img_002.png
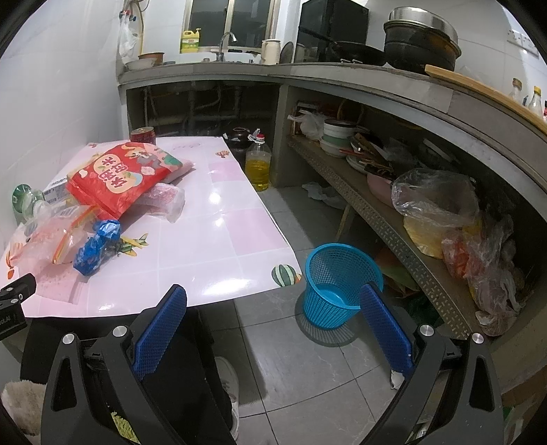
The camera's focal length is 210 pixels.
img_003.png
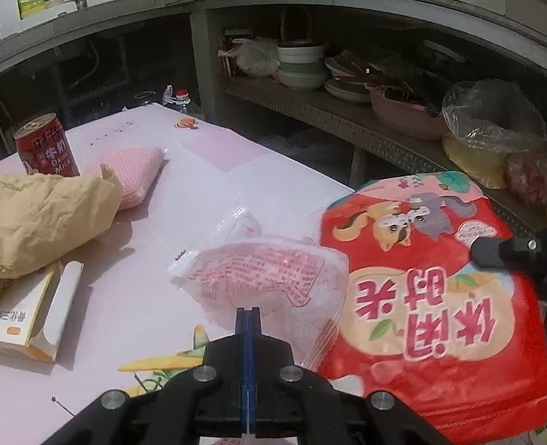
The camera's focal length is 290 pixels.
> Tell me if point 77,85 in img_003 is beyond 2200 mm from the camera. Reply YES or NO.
NO.
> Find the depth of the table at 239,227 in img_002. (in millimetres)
Roughly 307 mm.
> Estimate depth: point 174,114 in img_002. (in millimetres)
Roughly 1451 mm.
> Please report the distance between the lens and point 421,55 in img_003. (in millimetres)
Roughly 714 mm.
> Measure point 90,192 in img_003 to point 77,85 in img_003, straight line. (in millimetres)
Roughly 1380 mm.
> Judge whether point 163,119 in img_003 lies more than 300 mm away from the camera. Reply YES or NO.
YES.
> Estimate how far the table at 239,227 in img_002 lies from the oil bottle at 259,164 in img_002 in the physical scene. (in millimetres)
Roughly 1021 mm.
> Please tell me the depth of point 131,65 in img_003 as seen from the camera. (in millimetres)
Roughly 1192 mm.
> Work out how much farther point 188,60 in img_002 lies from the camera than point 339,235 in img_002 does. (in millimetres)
Roughly 401 mm.
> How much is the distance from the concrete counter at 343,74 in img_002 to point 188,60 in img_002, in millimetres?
Roughly 1455 mm.
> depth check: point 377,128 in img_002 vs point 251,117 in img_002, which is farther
Point 251,117 in img_002.
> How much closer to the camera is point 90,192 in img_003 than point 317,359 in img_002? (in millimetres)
401 mm.
